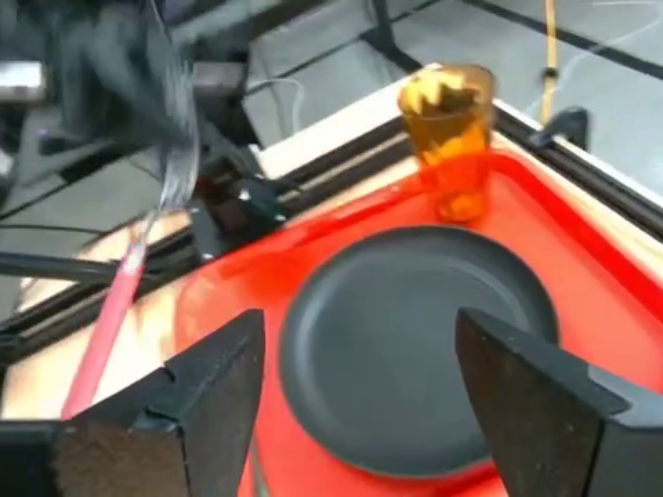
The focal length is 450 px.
- Could you figure out which of the plate located at [426, 347] and the spot at [57, 169] is farther away?
a) the spot at [57, 169]
b) the plate located at [426, 347]
- a) the spot at [57, 169]
- What's the camera depth reading for the spot at [351, 334]?
a) 1402 mm
b) 792 mm
c) 447 mm
d) 2482 mm
- c) 447 mm
- If I drew a straight line from the spot at [350, 69] to the spot at [293, 62], how long would it be?
a) 208 mm
b) 441 mm
- b) 441 mm
